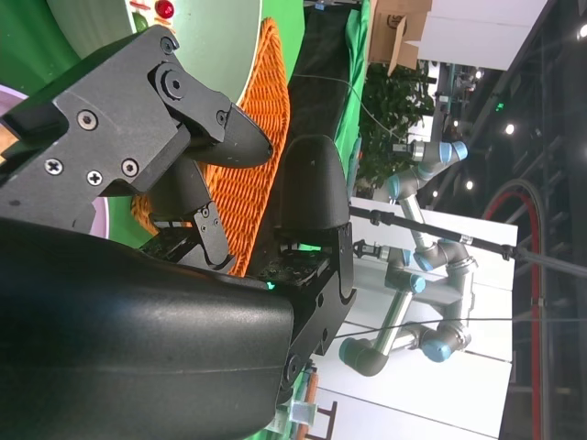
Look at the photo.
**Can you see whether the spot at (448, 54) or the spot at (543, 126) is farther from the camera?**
spot at (543, 126)

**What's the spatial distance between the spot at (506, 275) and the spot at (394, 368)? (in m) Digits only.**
0.78

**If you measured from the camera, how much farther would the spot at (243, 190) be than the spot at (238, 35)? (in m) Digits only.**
0.15

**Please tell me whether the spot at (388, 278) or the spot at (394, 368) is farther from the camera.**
spot at (394, 368)

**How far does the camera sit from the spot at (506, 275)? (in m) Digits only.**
1.89

